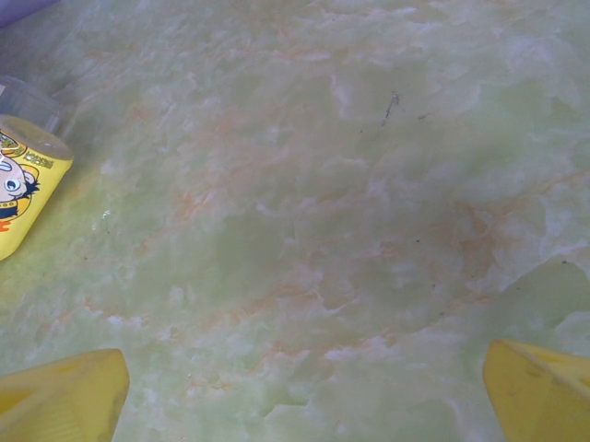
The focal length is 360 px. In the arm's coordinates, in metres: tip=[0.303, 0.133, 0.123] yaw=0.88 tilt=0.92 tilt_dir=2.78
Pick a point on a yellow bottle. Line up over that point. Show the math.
Yellow bottle: at (23, 184)
Where the gripper would land: (389, 369)
Offset right in the image ≈ -0.283 m
Offset up in the image ≈ 0.153 m
Image right, in the arm's axes = (cos(yaw), sin(yaw)) = (cos(0.88), sin(0.88)) = (0.637, 0.771)
Image up, in the arm's axes = (-sin(yaw), cos(yaw)) = (-0.771, 0.637)
Move = offset right × image right + offset up × image up = -0.283 × (0.637, 0.771) + 0.153 × (-0.771, 0.637) = (-0.298, -0.121) m
Target = tip + move = (0.303, 0.133) + (-0.298, -0.121) = (0.005, 0.012) m
Distance to move = √((-0.298)² + (-0.121)²) = 0.322 m
Lined up already (within 0.02 m)? 0.322 ≥ 0.02, so no
